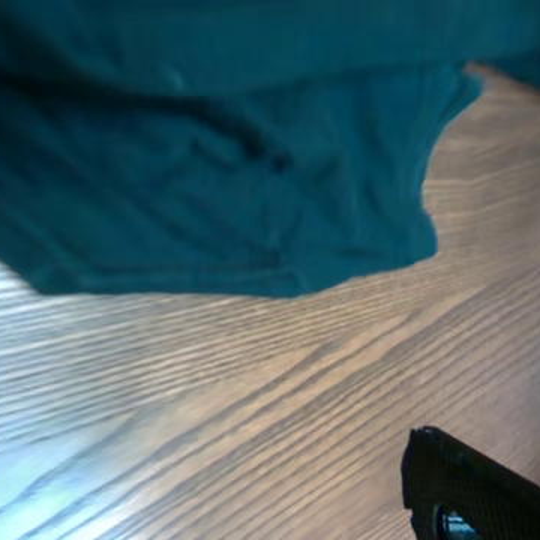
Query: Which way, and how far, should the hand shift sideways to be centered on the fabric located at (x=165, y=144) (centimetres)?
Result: Left 1.3 centimetres
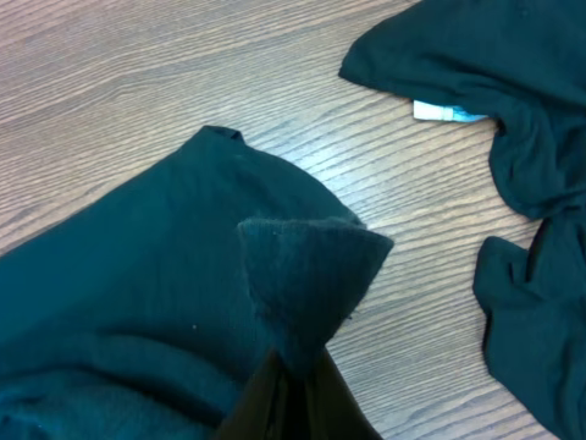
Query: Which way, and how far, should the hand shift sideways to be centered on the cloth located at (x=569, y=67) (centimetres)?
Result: Right 23.3 centimetres
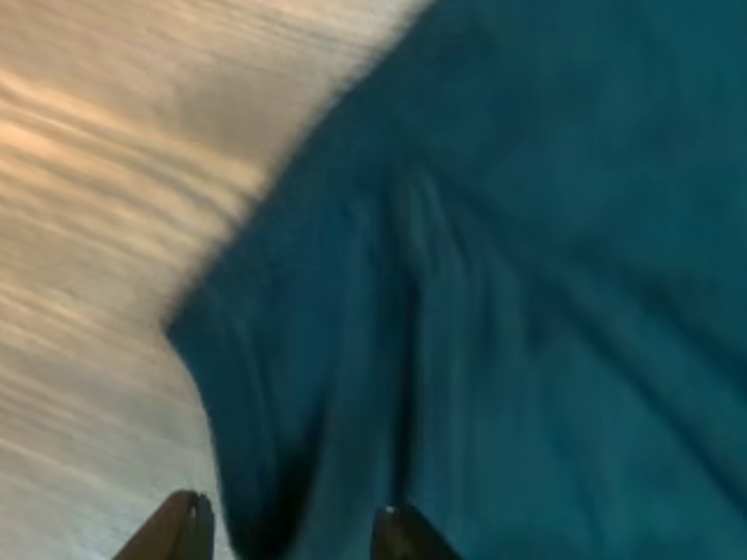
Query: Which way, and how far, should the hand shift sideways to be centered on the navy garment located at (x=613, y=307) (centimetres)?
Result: Right 8.6 centimetres
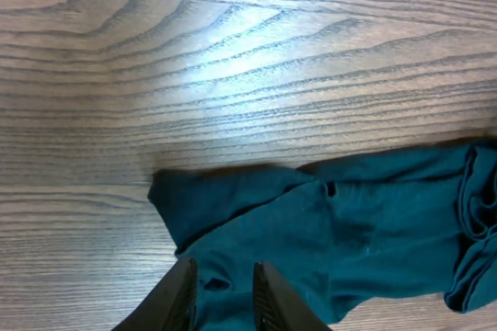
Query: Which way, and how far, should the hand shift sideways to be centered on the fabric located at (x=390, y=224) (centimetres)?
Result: Right 14.1 centimetres
